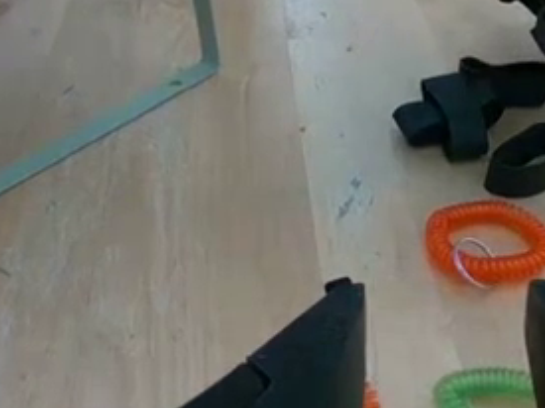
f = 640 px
Which is nearer to us in this shot, the spot at pixel column 58, row 143 or the spot at pixel column 266, row 220? the spot at pixel column 266, row 220
I want to know how far the spot at pixel column 436, row 189 is from the camera. 30.0 centimeters
Farther one, the spot at pixel column 46, row 82 or the spot at pixel column 466, row 256? the spot at pixel column 46, row 82
Depth to the spot at pixel column 329, row 102, please. 35.6 centimeters
If I'm looking through this camera, how far away is the spot at pixel column 373, row 30? 40.9 centimeters
how far apart the spot at pixel column 266, row 220 and the spot at pixel column 58, row 143 12.1 centimeters
How far off is the spot at pixel column 46, row 82 from the spot at pixel column 466, row 256? 25.7 centimeters
